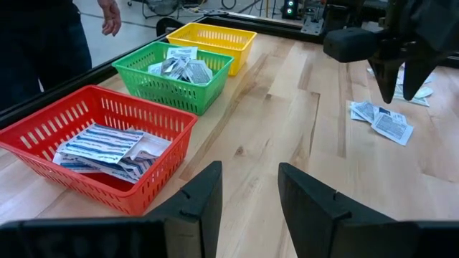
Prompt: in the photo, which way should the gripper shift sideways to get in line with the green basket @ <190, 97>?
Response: left

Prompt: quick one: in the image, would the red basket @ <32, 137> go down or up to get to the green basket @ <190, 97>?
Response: up

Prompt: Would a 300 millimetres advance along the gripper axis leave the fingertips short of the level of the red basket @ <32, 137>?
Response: Nope.

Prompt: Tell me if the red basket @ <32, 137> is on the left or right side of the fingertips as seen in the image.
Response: left

